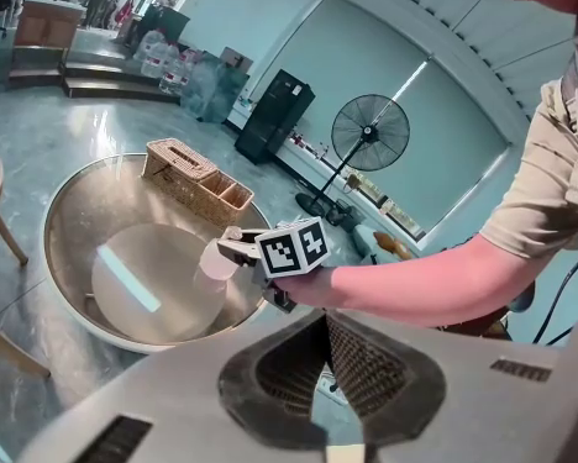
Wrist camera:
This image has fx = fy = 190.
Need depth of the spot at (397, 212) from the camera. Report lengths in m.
2.71 meters.
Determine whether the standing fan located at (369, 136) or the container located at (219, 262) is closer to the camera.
The container.
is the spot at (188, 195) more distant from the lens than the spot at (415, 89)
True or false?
False.
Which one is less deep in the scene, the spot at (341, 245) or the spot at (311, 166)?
The spot at (341, 245).
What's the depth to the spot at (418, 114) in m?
1.98 meters.
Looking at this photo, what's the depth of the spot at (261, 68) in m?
2.35 meters.
